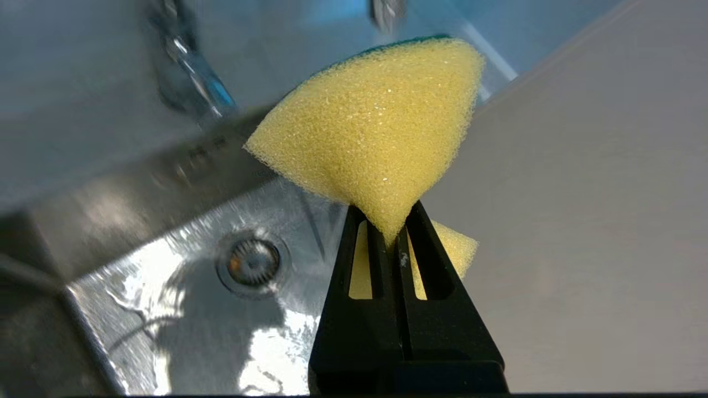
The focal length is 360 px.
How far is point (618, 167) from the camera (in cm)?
42.5
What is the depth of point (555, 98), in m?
0.448
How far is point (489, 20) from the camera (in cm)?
47.4
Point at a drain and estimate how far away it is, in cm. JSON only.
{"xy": [254, 255], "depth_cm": 54.4}
